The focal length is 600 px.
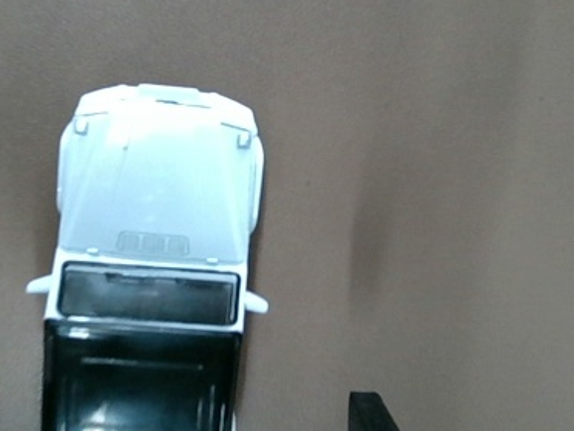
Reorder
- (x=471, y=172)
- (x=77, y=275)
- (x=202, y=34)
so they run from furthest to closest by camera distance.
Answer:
(x=471, y=172) → (x=202, y=34) → (x=77, y=275)

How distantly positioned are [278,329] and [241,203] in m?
0.056

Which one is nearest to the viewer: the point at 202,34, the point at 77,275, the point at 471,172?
the point at 77,275

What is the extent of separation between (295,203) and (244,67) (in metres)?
0.043

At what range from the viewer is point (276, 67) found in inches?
6.78

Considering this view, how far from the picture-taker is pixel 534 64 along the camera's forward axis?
18.5 centimetres

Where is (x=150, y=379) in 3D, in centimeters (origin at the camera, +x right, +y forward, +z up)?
(-3.2, 14.0, -3.8)

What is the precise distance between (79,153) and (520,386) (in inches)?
6.23

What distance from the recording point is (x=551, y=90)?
18.7 cm

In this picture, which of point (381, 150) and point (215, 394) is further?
point (381, 150)

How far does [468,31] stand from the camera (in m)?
0.179

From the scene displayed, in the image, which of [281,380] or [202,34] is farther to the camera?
[281,380]

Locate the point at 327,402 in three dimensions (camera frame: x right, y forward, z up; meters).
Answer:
(0.012, 0.197, -0.059)

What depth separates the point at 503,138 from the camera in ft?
0.617

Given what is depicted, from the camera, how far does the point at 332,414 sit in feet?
0.651

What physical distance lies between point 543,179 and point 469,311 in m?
0.046

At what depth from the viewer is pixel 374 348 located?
196 mm

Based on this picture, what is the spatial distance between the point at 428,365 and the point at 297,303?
48 mm

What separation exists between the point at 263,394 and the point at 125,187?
0.087m

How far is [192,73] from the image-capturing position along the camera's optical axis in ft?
0.553

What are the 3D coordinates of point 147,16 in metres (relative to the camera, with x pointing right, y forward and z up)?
(-0.040, 0.163, 0.056)

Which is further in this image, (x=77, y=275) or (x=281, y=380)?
(x=281, y=380)

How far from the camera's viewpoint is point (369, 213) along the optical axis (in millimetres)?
186
